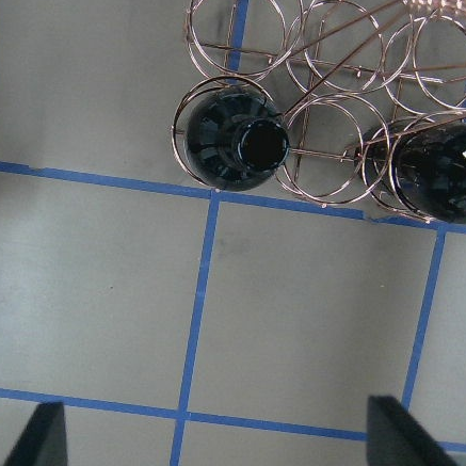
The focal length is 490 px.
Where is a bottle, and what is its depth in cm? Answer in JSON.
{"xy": [236, 137], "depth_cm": 25.0}
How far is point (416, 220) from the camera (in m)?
0.506
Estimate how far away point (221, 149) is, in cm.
31.1
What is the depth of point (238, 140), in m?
0.244
